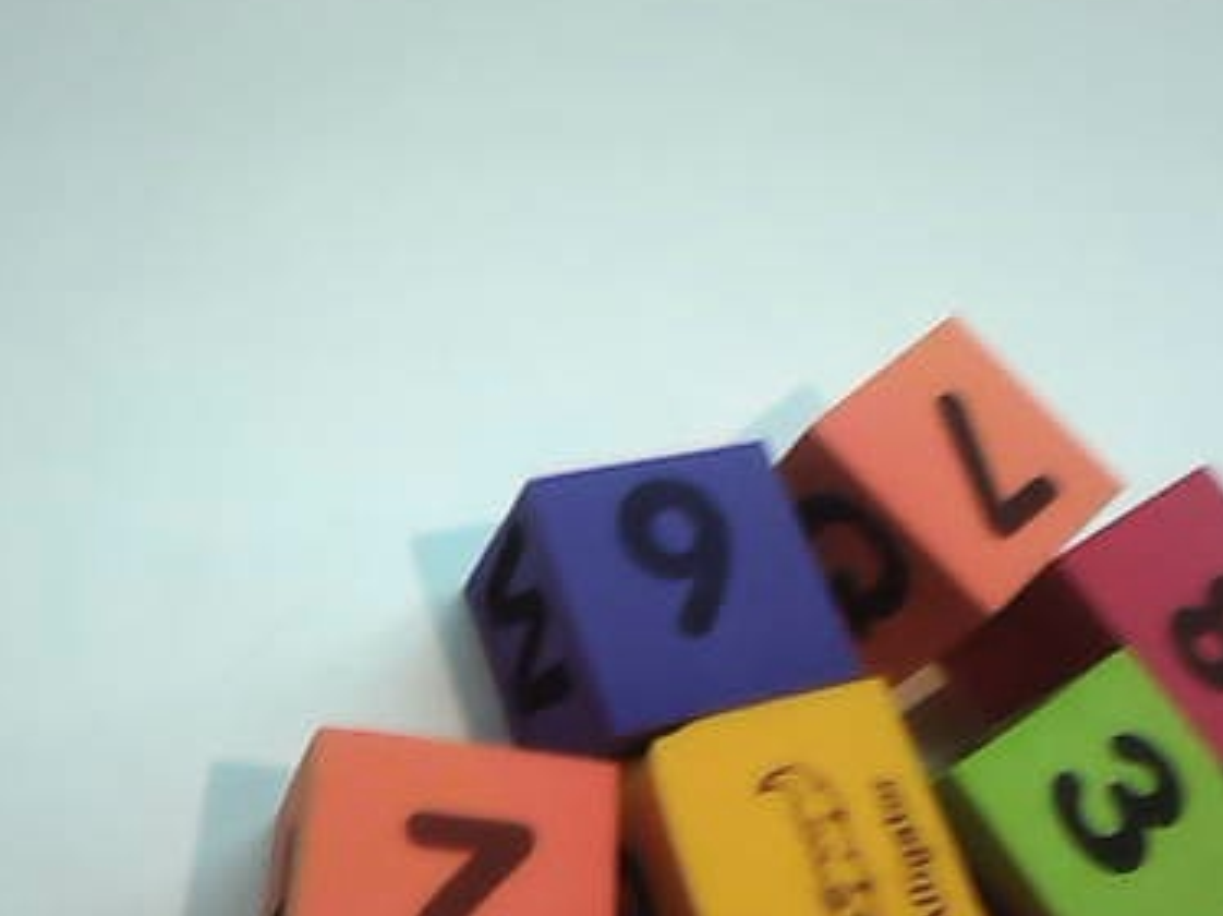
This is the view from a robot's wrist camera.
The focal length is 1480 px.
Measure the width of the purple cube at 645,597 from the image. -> 67 mm
